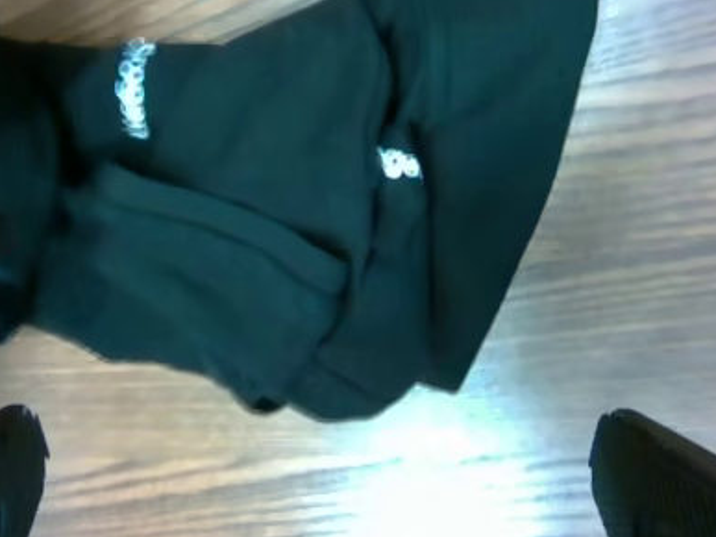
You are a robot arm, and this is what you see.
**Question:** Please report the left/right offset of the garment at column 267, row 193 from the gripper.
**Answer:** Left 2.1 centimeters.

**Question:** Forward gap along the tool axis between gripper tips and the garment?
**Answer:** 15.5 centimeters.

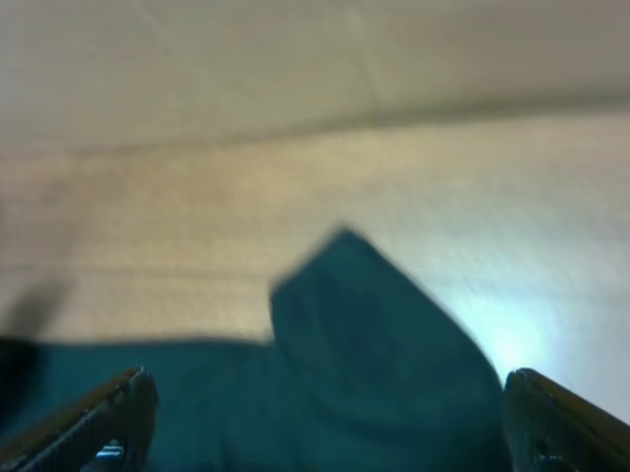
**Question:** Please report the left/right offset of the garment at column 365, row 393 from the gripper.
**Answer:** Right 2.9 centimeters.

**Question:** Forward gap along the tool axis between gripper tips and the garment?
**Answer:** 19.1 centimeters.

